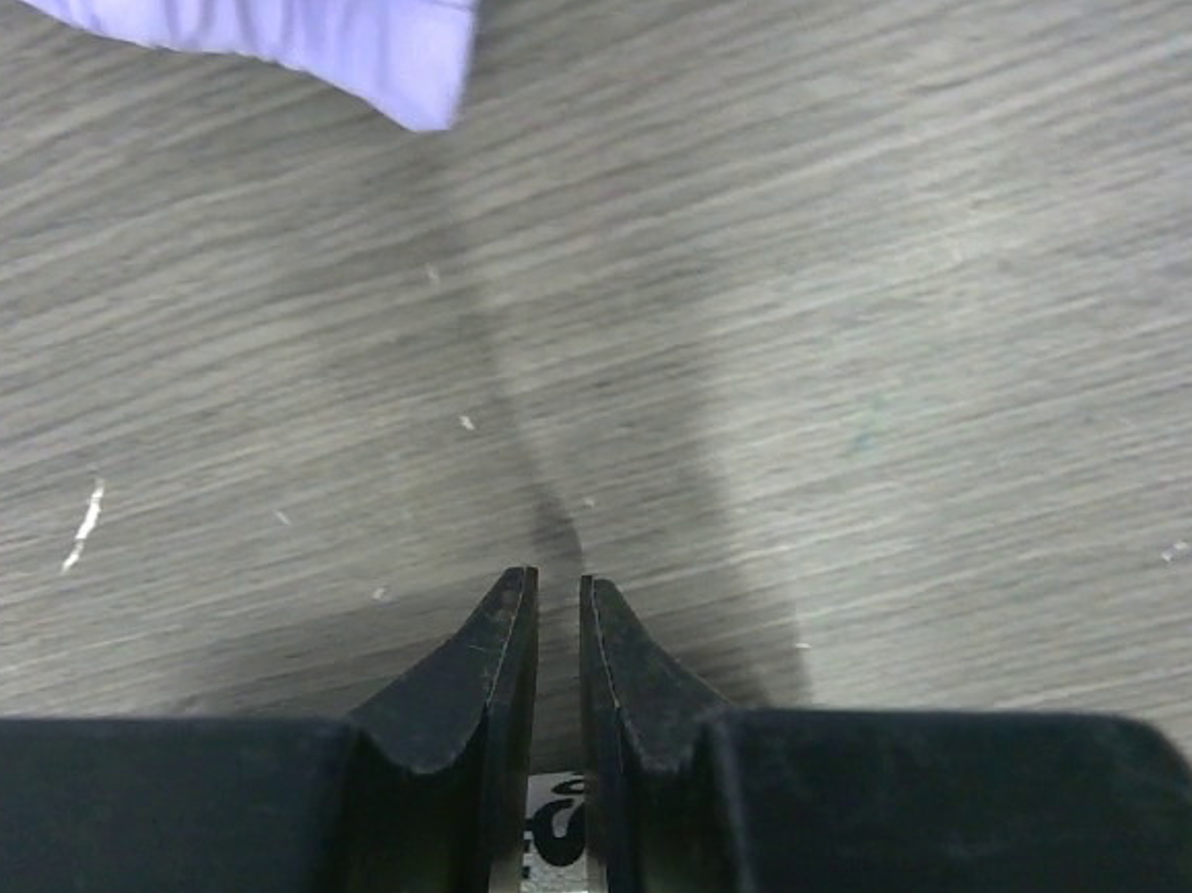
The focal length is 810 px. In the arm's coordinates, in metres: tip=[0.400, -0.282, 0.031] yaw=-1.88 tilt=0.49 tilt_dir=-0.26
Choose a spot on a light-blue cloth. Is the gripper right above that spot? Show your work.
Light-blue cloth: at (392, 50)
Spot straight below the gripper: (555, 559)
Offset right in the image ≈ -0.022 m
Offset up in the image ≈ 0.086 m
Image right, in the arm's axes = (cos(yaw), sin(yaw)) = (cos(-1.88), sin(-1.88)) = (-0.304, -0.953)
Image up, in the arm's axes = (-sin(yaw), cos(yaw)) = (0.953, -0.304)
Move = offset right × image right + offset up × image up = -0.022 × (-0.304, -0.953) + 0.086 × (0.953, -0.304) = (0.089, -0.005) m
New position = tip + move = (0.400, -0.282) + (0.089, -0.005) = (0.489, -0.287) m
Distance to move = √(0.089² + (-0.005)²) = 0.089 m
Lined up (within 0.02 m)? 0.089 ≥ 0.02, so no
